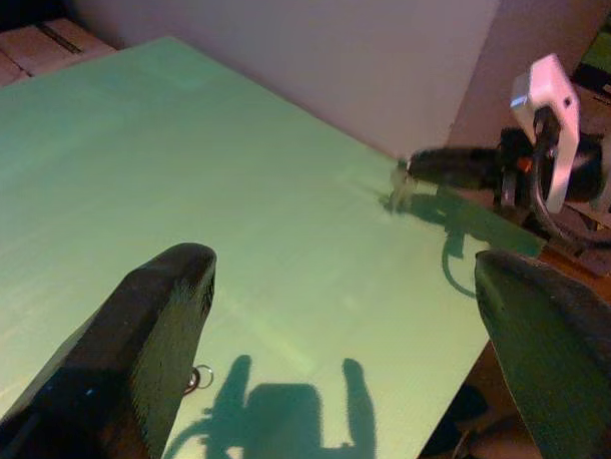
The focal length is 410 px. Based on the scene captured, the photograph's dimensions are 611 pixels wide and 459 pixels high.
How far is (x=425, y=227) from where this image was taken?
39.7 centimetres

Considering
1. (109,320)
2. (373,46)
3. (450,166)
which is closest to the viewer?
(109,320)

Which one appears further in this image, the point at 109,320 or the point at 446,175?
the point at 446,175

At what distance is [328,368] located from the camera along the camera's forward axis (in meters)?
0.294

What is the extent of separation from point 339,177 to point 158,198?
0.596 ft

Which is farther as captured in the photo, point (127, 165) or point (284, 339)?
point (127, 165)

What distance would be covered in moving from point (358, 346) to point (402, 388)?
0.043m

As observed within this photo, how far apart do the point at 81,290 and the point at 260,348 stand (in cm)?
14.6

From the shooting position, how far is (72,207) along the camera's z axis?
366 millimetres

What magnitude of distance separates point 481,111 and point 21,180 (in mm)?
442

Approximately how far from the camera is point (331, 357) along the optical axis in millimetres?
300

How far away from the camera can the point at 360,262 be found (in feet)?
1.185

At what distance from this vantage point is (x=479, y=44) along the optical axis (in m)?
0.322

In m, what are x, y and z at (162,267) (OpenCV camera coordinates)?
(-0.028, 0.007, 0.079)

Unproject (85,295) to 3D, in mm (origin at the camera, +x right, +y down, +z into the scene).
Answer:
(-167, 50, 310)

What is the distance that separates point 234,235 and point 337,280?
9.9cm

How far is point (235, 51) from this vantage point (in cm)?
53.7

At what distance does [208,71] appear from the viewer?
0.541 metres

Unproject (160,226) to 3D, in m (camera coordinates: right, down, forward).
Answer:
(-0.128, -0.002, 0.362)

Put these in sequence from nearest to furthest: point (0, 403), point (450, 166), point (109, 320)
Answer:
point (109, 320) < point (0, 403) < point (450, 166)

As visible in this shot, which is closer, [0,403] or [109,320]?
[109,320]

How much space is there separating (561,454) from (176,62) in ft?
1.931

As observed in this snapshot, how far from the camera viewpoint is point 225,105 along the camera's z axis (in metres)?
0.495
